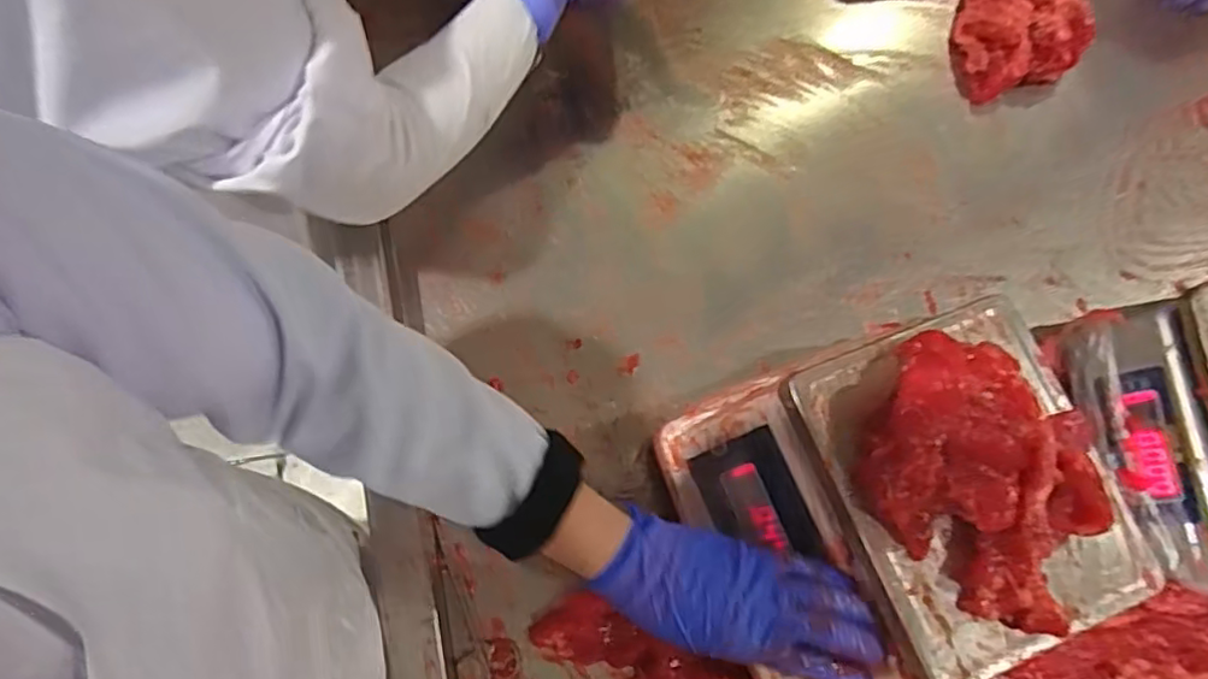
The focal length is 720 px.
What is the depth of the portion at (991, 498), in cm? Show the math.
Edges: (863, 423), (1069, 628)
Physical size ≈ 17.2 cm
Apparent size = sqrt((1069 - 863)^2 + (628 - 423)^2) = 291 px
Distance = focal length * physical size / apparent size = 720 * 17.2 / 291 = 42.6 cm
